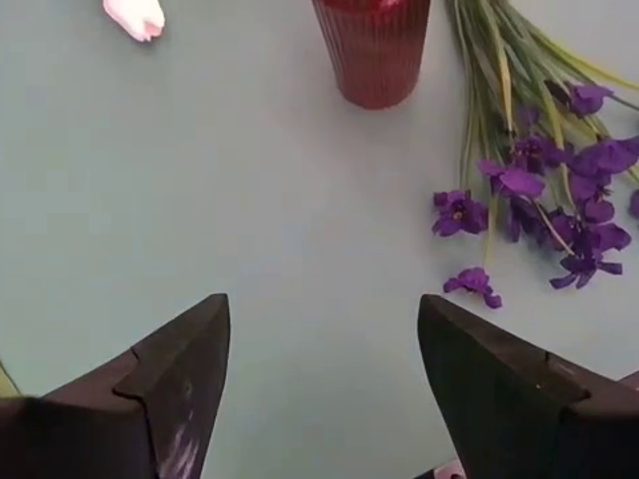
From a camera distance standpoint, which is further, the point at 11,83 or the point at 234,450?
the point at 11,83

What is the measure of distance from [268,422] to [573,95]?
0.845ft

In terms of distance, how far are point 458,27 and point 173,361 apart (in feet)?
0.88

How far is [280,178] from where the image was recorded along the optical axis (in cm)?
28.1

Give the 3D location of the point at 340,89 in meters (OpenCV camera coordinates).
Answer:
(0.012, -0.094, 0.273)

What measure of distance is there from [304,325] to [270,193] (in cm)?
8.7

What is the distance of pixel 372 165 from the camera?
271mm

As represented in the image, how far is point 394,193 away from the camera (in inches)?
10.52

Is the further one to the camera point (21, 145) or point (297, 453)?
point (21, 145)

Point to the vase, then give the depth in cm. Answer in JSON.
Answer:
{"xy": [373, 47], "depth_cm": 19.2}

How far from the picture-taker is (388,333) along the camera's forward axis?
0.857 ft

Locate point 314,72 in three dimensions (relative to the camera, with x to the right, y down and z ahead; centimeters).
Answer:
(-0.4, -10.9, 28.1)

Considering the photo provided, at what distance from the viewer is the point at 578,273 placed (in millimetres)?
241

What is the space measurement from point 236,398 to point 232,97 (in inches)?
7.87

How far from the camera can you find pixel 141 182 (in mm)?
298

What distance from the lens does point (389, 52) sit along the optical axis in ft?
0.66

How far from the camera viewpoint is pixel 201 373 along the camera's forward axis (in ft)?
0.26

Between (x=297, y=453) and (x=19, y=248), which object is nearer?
(x=297, y=453)

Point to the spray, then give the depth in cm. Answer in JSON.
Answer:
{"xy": [561, 174], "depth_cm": 24.6}
